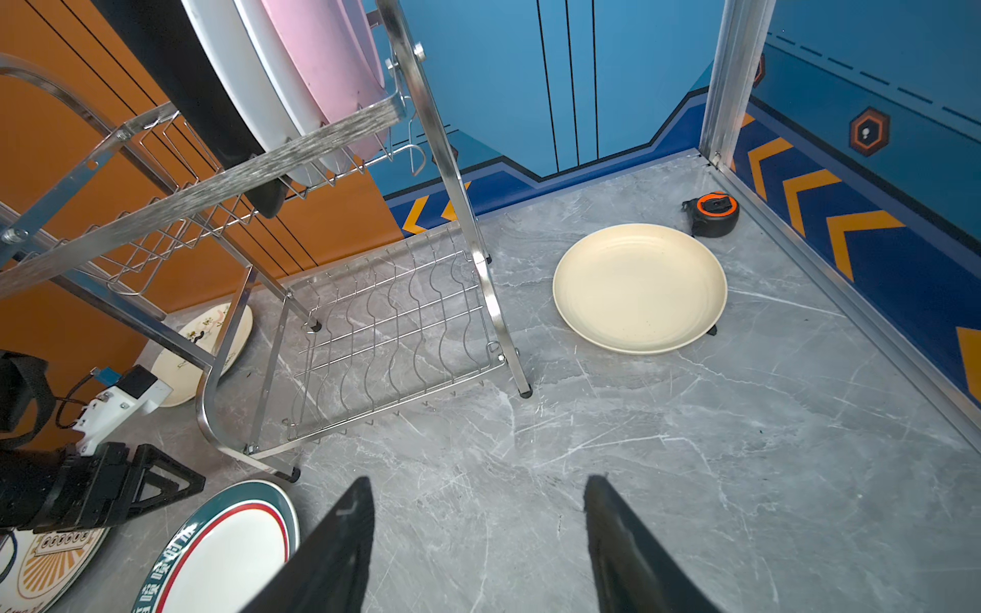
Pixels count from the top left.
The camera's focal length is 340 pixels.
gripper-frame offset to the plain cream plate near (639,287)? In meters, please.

right 0.217, down 0.105 and forward 0.346

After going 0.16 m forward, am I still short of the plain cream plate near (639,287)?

Yes.

